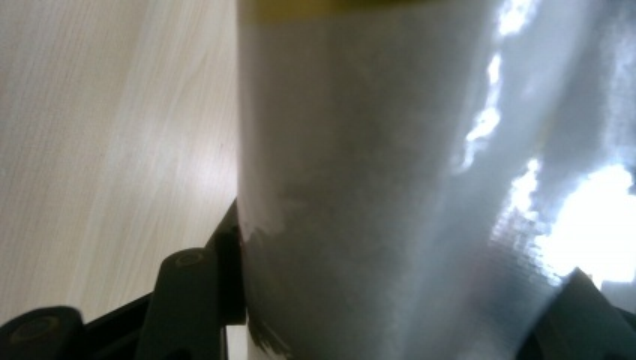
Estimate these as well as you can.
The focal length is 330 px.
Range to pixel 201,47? 10 inches.
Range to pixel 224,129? 13 inches.
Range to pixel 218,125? 12 inches.
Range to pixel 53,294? 7 inches.
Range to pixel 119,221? 8 inches.
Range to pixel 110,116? 7 inches.
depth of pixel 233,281 3 inches.
